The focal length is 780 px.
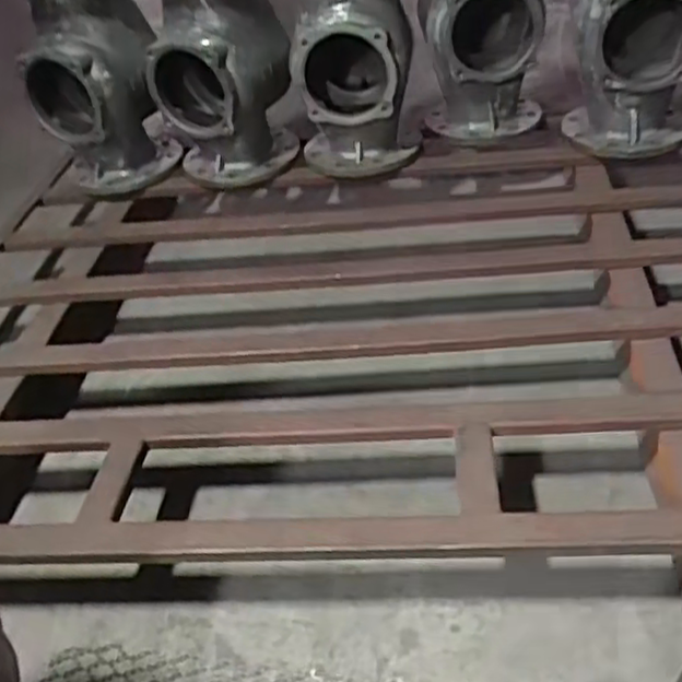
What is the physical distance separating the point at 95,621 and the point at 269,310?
556 millimetres

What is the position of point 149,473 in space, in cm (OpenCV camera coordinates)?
(-25.0, 17.4, 103.4)

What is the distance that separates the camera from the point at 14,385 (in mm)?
1167

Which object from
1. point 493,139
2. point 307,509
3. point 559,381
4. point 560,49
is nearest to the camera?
point 307,509

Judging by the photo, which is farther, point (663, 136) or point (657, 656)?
point (663, 136)

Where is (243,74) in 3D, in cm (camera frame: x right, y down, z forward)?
(-18.0, -49.3, 145.1)

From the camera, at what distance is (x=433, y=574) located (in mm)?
855

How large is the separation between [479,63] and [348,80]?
0.23 metres

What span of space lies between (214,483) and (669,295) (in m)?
0.74

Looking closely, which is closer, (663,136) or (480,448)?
(480,448)

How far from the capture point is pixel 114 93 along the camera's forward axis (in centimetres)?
129.7

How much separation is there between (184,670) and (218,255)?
0.79 metres

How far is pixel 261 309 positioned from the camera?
1.28 meters

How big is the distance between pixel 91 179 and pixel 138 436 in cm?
70.3

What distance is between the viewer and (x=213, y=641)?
843 mm

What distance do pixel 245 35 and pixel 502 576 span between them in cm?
96.8

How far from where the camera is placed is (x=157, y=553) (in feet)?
2.58

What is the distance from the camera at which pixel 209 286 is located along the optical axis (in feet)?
3.91

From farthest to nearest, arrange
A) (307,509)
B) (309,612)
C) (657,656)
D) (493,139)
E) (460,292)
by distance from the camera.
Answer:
(493,139) > (460,292) > (307,509) > (309,612) > (657,656)

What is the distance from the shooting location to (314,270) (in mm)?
1162

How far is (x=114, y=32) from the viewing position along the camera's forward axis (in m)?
1.29

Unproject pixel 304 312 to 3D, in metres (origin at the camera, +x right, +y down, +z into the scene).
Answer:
(-0.059, -0.048, 1.283)
